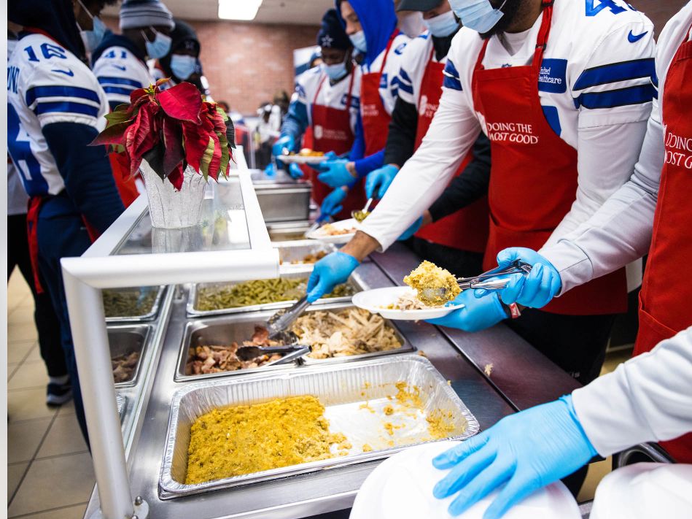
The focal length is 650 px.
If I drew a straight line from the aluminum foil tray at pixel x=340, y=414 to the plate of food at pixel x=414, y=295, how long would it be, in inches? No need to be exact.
10 in.
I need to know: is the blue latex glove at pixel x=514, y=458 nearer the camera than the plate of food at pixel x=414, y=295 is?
Yep.
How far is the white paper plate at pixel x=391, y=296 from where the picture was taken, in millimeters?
1311 mm.
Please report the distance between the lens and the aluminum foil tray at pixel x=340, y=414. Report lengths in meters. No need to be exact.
1.16 m.
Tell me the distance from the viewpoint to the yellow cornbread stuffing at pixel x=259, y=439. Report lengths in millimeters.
1021 mm.
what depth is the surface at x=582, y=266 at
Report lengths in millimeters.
1092 mm.
